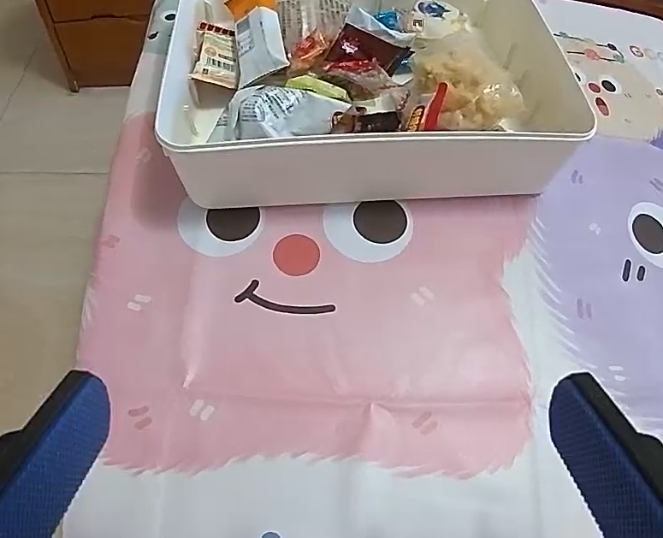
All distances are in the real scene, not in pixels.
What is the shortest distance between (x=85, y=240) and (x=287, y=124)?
922mm

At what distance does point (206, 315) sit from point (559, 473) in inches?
10.50

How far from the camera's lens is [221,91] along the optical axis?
0.430m

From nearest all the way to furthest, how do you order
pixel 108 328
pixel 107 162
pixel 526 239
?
pixel 108 328, pixel 526 239, pixel 107 162

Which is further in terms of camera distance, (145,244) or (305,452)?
(145,244)

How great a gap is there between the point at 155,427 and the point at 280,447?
0.271 ft

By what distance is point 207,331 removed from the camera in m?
0.352

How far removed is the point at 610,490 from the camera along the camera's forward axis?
3.21 inches

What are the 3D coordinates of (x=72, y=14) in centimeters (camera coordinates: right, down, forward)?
(-64.5, -61.9, 107.9)

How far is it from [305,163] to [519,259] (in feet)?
0.587

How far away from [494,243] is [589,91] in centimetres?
23.4

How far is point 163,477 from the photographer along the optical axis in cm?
30.6

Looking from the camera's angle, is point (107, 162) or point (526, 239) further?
point (107, 162)

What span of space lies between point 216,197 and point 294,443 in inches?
7.17

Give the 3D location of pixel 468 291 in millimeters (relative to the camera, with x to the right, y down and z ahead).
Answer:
(99, 17, 373)

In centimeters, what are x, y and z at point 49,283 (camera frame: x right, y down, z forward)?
(-63.5, 4.2, 106.8)

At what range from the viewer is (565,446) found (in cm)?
10.3

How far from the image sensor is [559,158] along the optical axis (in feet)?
1.174

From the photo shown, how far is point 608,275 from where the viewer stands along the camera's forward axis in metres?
0.384

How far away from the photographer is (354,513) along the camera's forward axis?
11.92 inches

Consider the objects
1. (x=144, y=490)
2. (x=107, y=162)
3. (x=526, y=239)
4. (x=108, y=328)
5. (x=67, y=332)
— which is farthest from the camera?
(x=107, y=162)

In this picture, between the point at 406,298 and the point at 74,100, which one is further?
the point at 74,100

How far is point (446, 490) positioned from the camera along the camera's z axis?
0.310 meters
